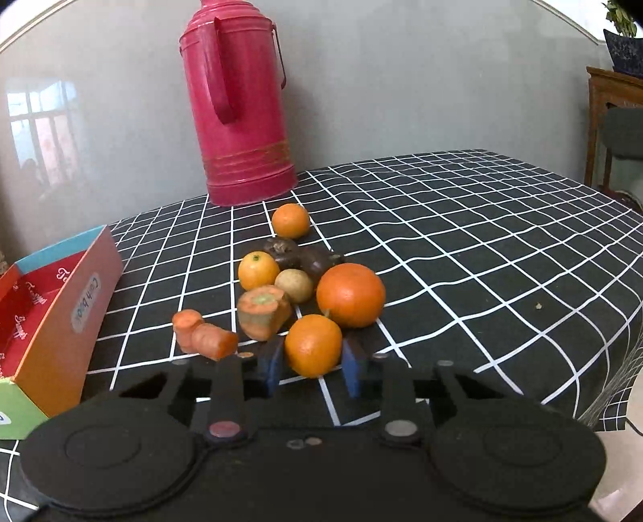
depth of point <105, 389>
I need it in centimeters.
It's roughly 15.0 centimeters from the lens.
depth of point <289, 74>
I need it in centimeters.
It's roughly 45.3 centimeters from the lens.
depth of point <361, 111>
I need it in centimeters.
It's roughly 51.6 centimeters from the lens.
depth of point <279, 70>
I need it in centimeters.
It's roughly 44.3 centimeters from the lens.
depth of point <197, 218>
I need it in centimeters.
It's roughly 39.4 centimeters from the lens.
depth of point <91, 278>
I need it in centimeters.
It's roughly 20.6 centimeters from the lens.
